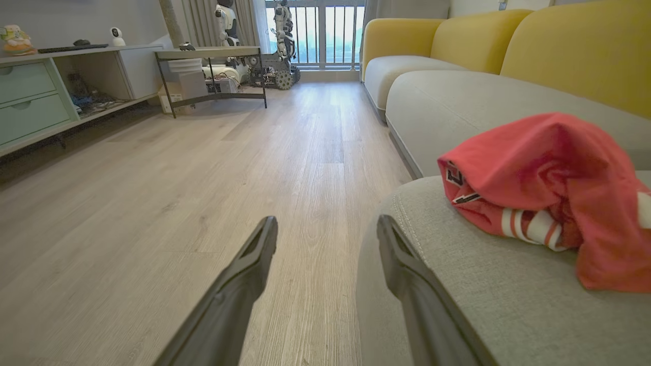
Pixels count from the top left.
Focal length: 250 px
range to the grey seat cushion located at [457, 284] ... 203 mm
the low cabinet located at [45, 86] depth (from camera) ... 1175 mm
measured depth of the metal-legged table located at [215, 52] ... 1686 mm
